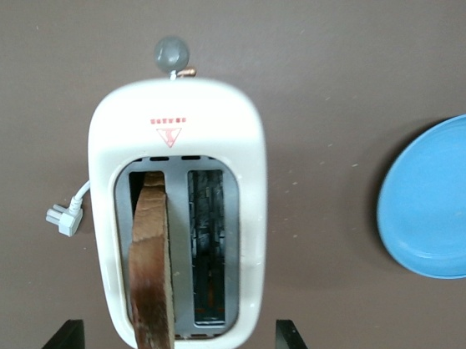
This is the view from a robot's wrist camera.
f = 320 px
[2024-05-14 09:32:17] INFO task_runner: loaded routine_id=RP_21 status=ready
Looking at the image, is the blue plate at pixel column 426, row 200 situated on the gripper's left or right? From what I can see, right.
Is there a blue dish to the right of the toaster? Yes, there's a blue dish to the right of the toaster.
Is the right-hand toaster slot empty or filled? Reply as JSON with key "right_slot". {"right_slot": "empty"}
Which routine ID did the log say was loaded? The loaded routine ID is RP_21.
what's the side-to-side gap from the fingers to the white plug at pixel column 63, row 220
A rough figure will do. 15 cm to the left.
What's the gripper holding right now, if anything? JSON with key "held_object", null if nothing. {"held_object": null}
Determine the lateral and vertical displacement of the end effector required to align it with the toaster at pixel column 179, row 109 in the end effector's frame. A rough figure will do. Adjust 0 cm to the left and 12 cm up.
